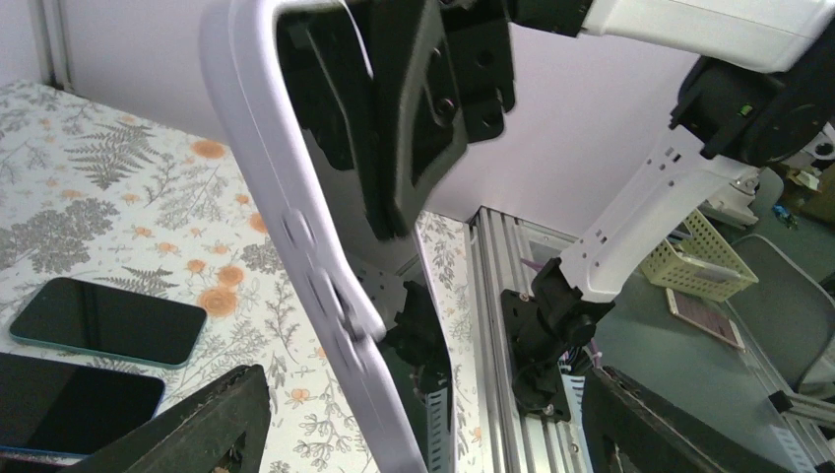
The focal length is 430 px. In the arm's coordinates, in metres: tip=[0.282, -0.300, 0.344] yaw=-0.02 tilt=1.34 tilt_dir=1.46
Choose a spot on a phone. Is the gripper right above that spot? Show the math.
Phone: at (85, 317)
Going straight down, the gripper lands at: (413, 410)
Offset right in the picture ≈ -0.225 m
Offset up in the picture ≈ 0.203 m
Picture right, in the arm's axes = (cos(yaw), sin(yaw)) = (cos(-0.02), sin(-0.02)) = (1.000, -0.020)
Picture up, in the arm's axes = (-sin(yaw), cos(yaw)) = (0.020, 1.000)
Move = offset right * picture right + offset up * picture up = -0.225 * (1.000, -0.020) + 0.203 * (0.020, 1.000) = (-0.221, 0.208) m
New position = tip + move = (0.282, -0.300) + (-0.221, 0.208) = (0.061, -0.092) m
Length of the move = sqrt((-0.221)^2 + 0.208^2) = 0.303 m
Lined up (within 0.02 m)? 0.303 >= 0.02, so no
